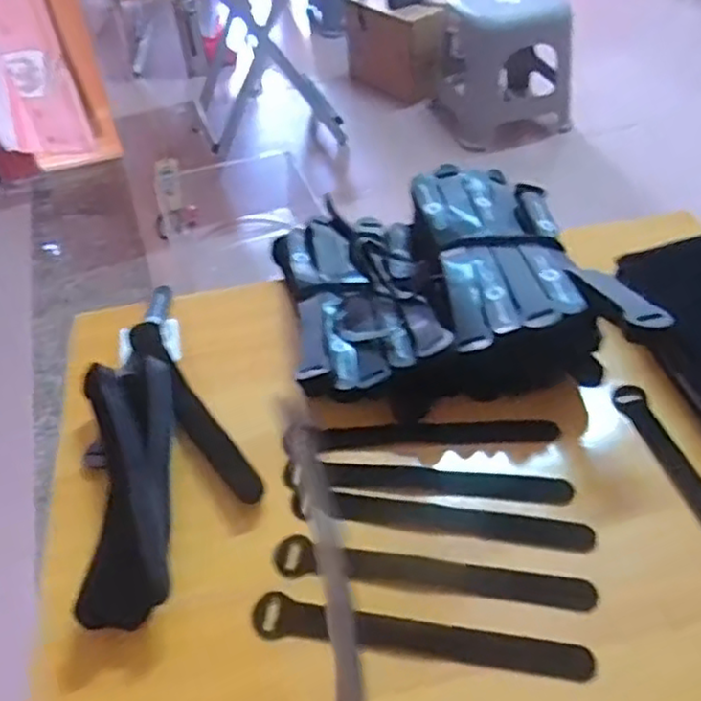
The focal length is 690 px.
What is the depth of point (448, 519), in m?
0.460
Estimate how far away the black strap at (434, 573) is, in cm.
44.0
